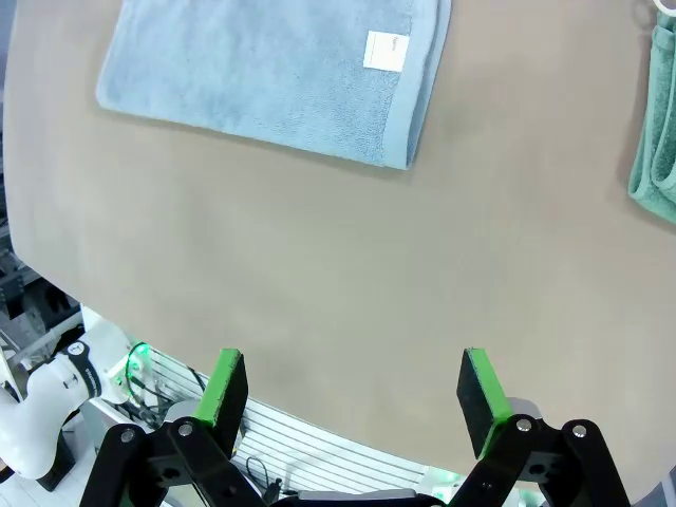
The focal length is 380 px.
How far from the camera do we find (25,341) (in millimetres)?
1628

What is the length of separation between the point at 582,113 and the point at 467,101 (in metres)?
0.095

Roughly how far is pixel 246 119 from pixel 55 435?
64.5 cm

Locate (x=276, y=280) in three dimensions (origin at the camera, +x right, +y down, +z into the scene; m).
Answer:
(-0.065, 0.017, 0.385)

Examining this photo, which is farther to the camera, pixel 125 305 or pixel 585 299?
pixel 125 305

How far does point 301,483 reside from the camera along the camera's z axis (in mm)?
731

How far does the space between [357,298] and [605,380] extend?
0.267 metres

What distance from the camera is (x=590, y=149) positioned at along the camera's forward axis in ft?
0.812

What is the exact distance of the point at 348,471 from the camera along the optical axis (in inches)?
26.20

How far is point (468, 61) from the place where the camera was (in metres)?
0.258

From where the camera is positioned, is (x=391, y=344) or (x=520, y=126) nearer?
(x=520, y=126)

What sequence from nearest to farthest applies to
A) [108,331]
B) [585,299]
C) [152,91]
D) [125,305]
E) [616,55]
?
[616,55] → [585,299] → [152,91] → [125,305] → [108,331]

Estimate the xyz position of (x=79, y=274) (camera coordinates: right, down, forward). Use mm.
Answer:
(-413, 17, 512)

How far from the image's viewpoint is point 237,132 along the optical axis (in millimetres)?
339

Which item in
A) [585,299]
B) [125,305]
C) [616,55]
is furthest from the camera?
[125,305]

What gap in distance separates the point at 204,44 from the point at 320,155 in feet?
0.551

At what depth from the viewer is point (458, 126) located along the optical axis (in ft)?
0.914

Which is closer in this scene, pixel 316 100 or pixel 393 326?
pixel 316 100

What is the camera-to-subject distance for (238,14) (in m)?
0.296

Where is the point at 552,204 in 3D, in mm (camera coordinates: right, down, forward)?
(171, -47, 273)

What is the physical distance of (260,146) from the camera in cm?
33.9

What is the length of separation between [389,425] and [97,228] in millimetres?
459

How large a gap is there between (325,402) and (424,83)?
0.349 metres
